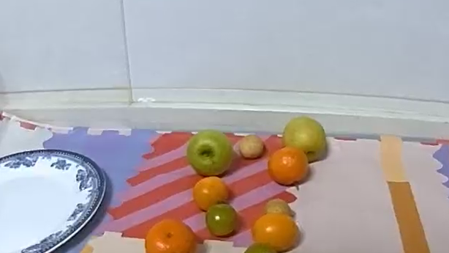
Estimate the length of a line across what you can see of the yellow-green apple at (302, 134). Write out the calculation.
Physical size: about 5.4 cm
Opposite edges: (286, 124), (328, 150)
Size in the image = sqrt((328 - 286)^2 + (150 - 124)^2) = 49 px
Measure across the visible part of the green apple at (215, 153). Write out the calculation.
Physical size: about 5.1 cm
Opposite edges: (186, 153), (235, 153)
Size in the image = 235 - 186 = 49 px
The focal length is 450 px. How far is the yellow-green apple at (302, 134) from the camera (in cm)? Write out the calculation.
Depth = focal length * physical size / size in the image = 450 * 5.4 / 49 = 49.6 cm
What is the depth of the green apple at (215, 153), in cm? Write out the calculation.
Depth = focal length * physical size / size in the image = 450 * 5.1 / 49 = 46.8 cm
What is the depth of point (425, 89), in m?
0.509
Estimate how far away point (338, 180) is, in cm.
47.5
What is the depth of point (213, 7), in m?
0.474
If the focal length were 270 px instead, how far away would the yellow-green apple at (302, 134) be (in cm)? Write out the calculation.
Depth = focal length * physical size / size in the image = 270 * 5.4 / 49 = 29.8 cm
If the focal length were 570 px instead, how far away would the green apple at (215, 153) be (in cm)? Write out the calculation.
Depth = focal length * physical size / size in the image = 570 * 5.1 / 49 = 59.3 cm
